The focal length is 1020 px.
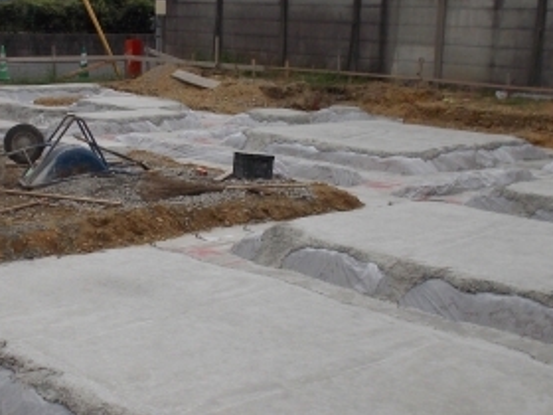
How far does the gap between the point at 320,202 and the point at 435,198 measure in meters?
1.55

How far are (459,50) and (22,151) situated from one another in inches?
381

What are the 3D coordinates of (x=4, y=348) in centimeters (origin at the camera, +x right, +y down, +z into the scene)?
(-134, 70, 492)

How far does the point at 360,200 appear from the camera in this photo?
32.4ft

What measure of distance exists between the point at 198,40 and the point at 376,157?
10723 mm

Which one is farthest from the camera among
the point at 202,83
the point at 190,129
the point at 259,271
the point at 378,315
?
the point at 202,83

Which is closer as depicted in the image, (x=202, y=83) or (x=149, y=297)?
(x=149, y=297)

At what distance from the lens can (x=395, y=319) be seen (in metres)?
5.87

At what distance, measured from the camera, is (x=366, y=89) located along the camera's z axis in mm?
17403

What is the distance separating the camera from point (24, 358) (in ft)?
15.7

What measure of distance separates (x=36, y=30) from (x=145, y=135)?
1399 cm

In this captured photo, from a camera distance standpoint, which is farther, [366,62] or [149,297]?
[366,62]

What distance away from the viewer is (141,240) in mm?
7882

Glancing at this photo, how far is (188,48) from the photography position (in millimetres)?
21665

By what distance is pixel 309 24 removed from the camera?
1955 centimetres

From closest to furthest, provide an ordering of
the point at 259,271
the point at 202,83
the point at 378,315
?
1. the point at 378,315
2. the point at 259,271
3. the point at 202,83

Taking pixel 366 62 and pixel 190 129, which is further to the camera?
pixel 366 62

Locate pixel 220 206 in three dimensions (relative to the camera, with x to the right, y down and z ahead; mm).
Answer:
(-488, -9, 8753)

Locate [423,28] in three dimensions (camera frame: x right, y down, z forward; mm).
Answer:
(2524, -3095, 17935)

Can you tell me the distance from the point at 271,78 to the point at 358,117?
414cm

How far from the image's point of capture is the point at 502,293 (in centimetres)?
632

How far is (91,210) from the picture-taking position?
8.30m

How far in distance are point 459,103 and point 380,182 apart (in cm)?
554
